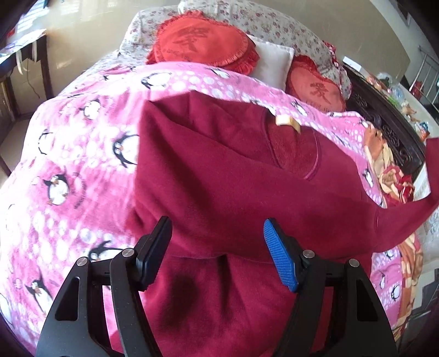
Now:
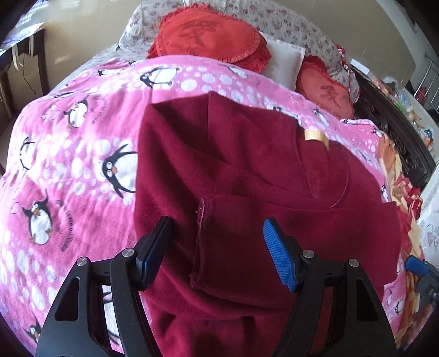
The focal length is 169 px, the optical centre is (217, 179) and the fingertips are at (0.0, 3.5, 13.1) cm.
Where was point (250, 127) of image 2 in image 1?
[221, 113]
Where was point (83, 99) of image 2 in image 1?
[95, 98]
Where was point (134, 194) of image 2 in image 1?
[136, 166]
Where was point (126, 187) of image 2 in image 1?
[130, 160]
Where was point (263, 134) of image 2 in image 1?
[234, 119]
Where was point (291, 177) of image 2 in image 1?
[260, 151]
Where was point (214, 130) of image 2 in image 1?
[195, 116]
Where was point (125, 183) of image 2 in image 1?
[129, 157]
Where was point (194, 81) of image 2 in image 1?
[183, 82]
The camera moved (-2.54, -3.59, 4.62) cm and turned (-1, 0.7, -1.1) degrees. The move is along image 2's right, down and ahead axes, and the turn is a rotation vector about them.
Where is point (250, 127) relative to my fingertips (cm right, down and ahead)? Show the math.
In image 1: (221, 113)
Lens distortion: small
Without the rotation = (221, 113) rotated by (1, -0.7, 1.1) degrees = (220, 110)
Parallax in x = 220 − 250 = -30 px
Pixels from centre = 220 − 217 = 3 px
Depth = (focal length × move right − pixels from centre × move ahead) ÷ parallax = (169 × (-2.54) − 3 × 4.62) ÷ (-30) = (-429.26 − 13.86) ÷ (-30) = -443.12 ÷ (-30) = 14.8 cm
Right of the camera ≈ 3.0 cm
Down from the camera ≈ -4.8 cm
From the fingertips = (right, down, depth) − fingertips = (3.0, -4.8, 14.8) − (0.0, 3.5, 13.1) = (3.0, -8.3, 1.7) cm
Is that point where the fingertips would close? no
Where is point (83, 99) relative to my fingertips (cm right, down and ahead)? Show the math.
In image 1: (95, 98)
Lens distortion: too large to triangulate
Estimated depth ≈ 14.8 cm
Right of the camera ≈ -17.3 cm
Down from the camera ≈ -10.3 cm
From the fingertips = (right, down, depth) − fingertips = (-17.3, -10.3, 14.8) − (0.0, 3.5, 13.1) = (-17.3, -13.8, 1.7) cm
Is that point where the fingertips would close? no
